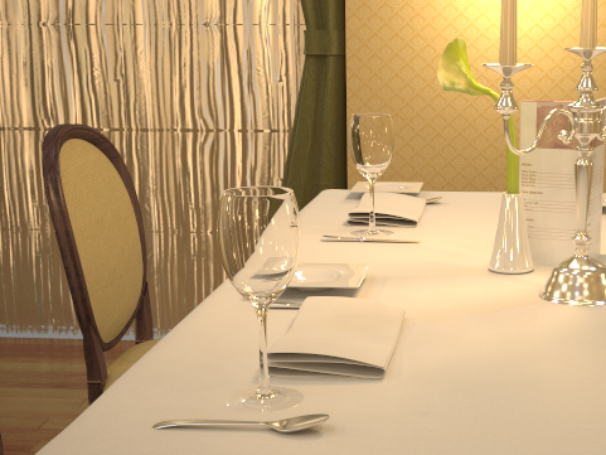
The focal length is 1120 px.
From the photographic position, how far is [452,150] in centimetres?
376

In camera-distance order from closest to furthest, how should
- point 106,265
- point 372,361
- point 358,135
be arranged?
1. point 372,361
2. point 358,135
3. point 106,265

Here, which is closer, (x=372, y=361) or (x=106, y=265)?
(x=372, y=361)

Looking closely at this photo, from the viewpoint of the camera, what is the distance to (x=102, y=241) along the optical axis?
2.31 metres

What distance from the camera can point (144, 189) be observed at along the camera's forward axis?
416cm

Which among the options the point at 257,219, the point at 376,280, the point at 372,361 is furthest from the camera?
the point at 376,280

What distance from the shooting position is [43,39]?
13.5ft

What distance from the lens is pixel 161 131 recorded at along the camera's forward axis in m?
4.12

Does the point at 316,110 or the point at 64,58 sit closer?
the point at 316,110

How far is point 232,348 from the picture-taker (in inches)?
55.7

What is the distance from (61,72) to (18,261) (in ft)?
2.38

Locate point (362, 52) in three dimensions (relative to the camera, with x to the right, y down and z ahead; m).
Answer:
(0.20, -0.58, 3.76)

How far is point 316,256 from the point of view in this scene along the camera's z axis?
6.43 feet

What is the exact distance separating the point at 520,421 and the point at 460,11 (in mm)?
2724

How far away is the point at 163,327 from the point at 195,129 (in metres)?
0.75

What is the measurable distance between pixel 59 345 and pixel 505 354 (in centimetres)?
305

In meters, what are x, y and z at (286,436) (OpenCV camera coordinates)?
(-0.02, 0.21, 1.10)

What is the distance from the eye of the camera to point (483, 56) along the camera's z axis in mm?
3686

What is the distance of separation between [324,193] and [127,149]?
65.2 inches

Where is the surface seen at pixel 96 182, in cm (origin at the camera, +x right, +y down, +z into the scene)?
(-42, -9, 236)

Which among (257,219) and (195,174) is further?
(195,174)

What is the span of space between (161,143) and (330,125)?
67cm

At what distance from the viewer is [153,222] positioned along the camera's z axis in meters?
4.18
